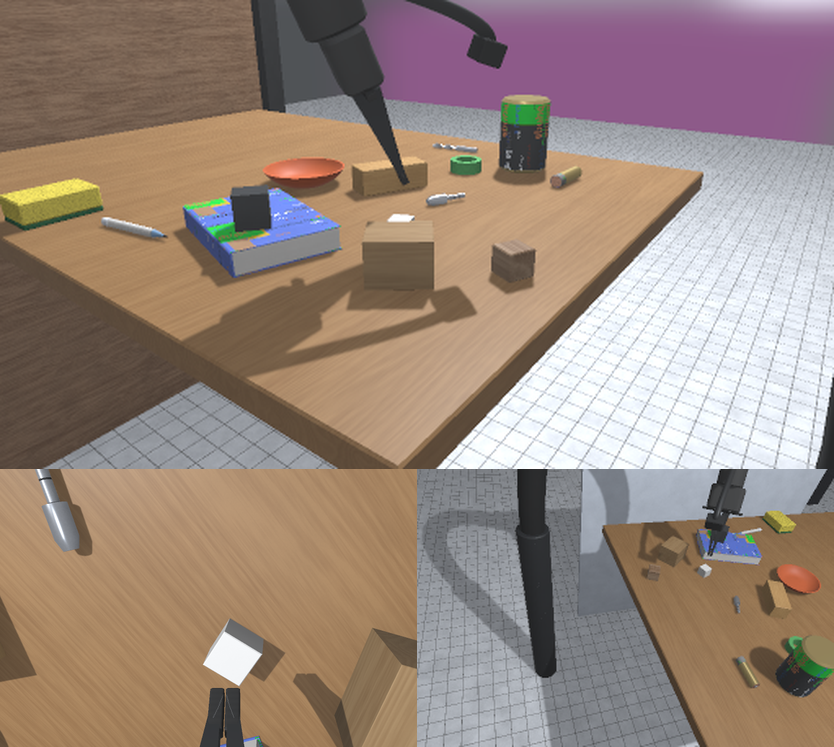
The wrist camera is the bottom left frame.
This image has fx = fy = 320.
The axial distance from the jaws to the block at (234,652) is 3.8 centimetres.
In the left-right direction, the plug is displaced from the claw by 9.3 centimetres to the left.
The lateral offset of the block at (234,652) from the gripper fingertips is 0.3 centimetres to the right.
Along the gripper's pointing direction, the plug lies ahead of the fingertips by 8.4 centimetres.
